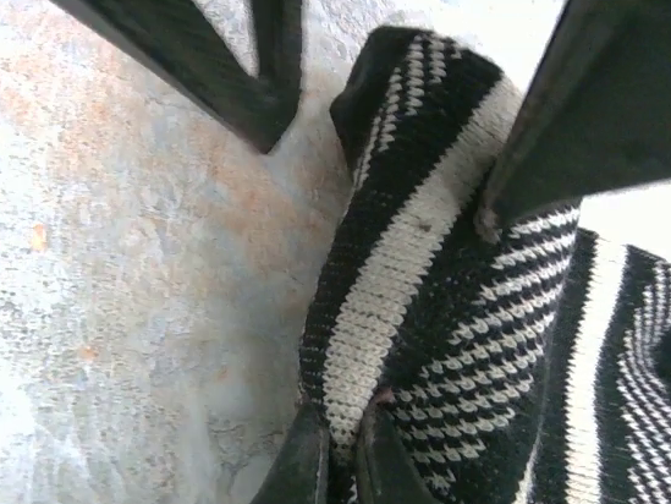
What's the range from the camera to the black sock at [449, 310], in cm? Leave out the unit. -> 8.5
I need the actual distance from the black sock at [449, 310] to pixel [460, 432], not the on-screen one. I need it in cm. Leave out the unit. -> 2.1
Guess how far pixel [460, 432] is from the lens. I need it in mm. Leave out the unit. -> 82
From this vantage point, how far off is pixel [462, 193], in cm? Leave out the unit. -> 9.1
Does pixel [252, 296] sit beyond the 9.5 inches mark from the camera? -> no
